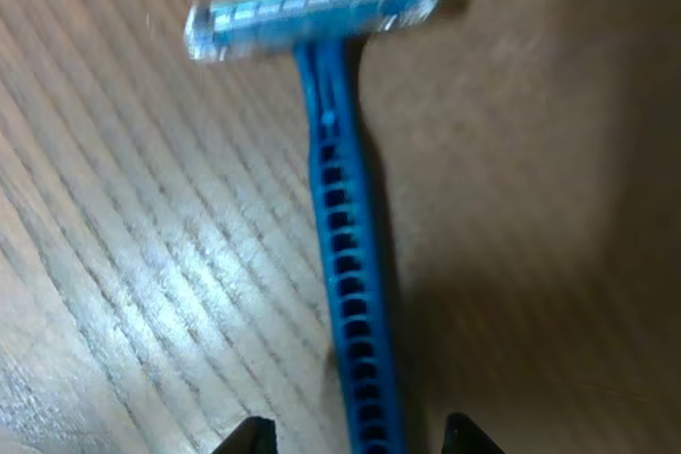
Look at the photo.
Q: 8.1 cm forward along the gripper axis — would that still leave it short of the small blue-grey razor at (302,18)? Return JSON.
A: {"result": false}
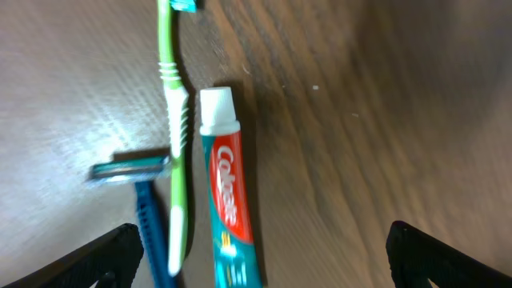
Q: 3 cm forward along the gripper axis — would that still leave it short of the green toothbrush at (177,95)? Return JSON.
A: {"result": true}
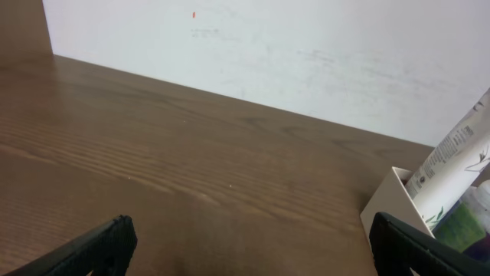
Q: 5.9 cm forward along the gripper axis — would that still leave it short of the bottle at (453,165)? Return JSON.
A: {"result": true}
